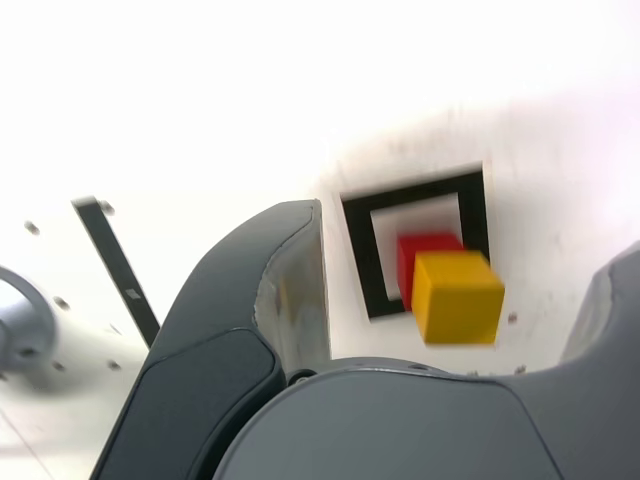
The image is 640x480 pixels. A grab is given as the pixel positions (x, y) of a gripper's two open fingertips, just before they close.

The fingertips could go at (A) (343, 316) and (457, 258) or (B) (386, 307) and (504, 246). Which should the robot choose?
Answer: B

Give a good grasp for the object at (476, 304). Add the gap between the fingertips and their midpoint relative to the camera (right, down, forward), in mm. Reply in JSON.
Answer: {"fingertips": [[388, 293], [507, 297]], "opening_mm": 75, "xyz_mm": [82, 34, 245]}

